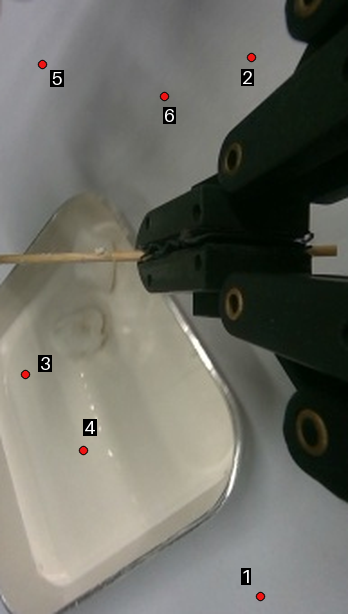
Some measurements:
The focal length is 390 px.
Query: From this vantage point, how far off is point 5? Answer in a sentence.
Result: Its depth is about 0.261 m.
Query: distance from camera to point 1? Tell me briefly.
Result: Around 0.131 m.
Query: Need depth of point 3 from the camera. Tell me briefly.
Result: Roughly 0.218 m.
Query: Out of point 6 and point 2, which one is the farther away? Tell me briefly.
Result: Point 6, I'd say.
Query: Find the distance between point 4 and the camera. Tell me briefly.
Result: Roughly 0.184 m.
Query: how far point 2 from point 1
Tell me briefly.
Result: Just about 0.202 m.
